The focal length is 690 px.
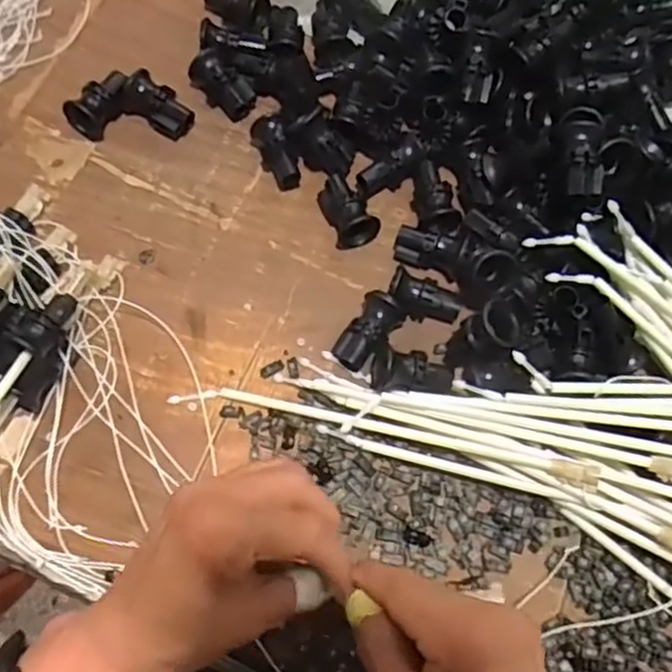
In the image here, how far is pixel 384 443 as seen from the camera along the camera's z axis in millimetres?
415

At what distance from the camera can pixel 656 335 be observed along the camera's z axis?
413 mm

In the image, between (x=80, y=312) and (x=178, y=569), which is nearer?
(x=178, y=569)

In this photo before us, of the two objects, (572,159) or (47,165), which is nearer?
(572,159)

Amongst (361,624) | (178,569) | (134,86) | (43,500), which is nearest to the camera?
(178,569)

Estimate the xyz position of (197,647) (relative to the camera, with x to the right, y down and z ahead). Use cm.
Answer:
(-5.7, 12.9, 28.7)

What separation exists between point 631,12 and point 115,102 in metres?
0.363

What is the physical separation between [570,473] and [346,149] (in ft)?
0.834

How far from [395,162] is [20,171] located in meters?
0.255

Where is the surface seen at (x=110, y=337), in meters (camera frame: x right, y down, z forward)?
(-0.140, 0.001, 0.432)

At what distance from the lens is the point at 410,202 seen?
479mm

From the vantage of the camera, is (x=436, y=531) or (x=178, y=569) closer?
(x=178, y=569)

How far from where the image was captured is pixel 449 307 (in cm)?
43.8

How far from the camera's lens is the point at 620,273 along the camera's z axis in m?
0.421

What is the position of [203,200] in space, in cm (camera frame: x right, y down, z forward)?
(-9.1, -9.3, 47.3)

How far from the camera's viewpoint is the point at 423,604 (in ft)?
0.943

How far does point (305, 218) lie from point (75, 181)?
0.161 m

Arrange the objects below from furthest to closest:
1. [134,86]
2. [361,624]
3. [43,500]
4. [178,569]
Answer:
[134,86]
[43,500]
[361,624]
[178,569]

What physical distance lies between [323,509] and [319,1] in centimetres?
38.5

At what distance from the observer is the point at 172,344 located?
0.436m

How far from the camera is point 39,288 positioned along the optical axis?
423mm

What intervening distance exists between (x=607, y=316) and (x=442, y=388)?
0.107 m

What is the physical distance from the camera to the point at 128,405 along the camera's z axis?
0.420 m
